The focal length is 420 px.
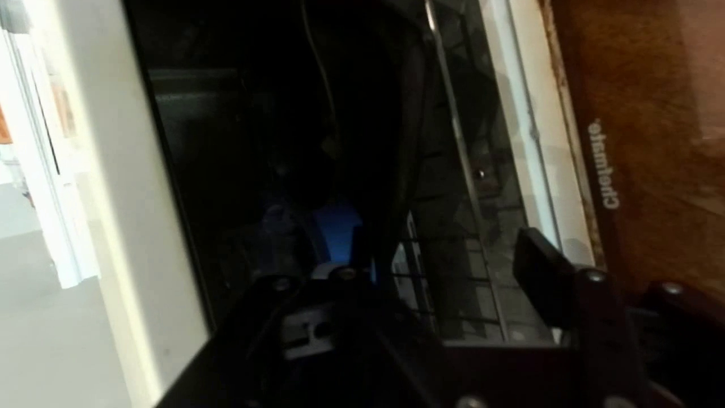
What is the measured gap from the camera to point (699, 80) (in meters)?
0.165

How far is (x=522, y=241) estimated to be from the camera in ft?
0.518

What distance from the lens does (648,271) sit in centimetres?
19.5

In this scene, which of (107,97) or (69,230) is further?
(69,230)

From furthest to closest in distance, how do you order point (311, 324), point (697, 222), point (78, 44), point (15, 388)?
point (15, 388)
point (697, 222)
point (311, 324)
point (78, 44)

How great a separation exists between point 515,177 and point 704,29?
0.299 feet

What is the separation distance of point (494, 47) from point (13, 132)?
1.773 meters

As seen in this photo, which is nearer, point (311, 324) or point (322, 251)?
point (311, 324)

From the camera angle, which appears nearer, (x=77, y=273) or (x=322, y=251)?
(x=322, y=251)

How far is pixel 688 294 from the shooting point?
0.369 ft

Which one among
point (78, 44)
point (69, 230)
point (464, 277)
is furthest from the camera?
point (69, 230)

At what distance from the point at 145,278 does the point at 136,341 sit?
15mm

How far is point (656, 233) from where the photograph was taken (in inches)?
7.45

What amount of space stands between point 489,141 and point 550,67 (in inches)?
1.86

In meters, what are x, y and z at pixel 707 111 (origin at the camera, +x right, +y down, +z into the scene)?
(0.136, -0.038, 0.166)

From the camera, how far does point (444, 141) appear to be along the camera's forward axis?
24.1 centimetres

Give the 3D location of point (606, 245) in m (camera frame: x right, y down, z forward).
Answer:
(0.120, 0.020, 0.207)

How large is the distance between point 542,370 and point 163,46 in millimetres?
291

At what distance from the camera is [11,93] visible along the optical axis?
136.8cm

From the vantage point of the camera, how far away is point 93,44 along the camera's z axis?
0.094 m

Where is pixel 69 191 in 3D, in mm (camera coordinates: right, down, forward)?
(-1175, -55, 1646)

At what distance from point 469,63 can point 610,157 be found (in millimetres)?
82

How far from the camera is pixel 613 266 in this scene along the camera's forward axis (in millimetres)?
207
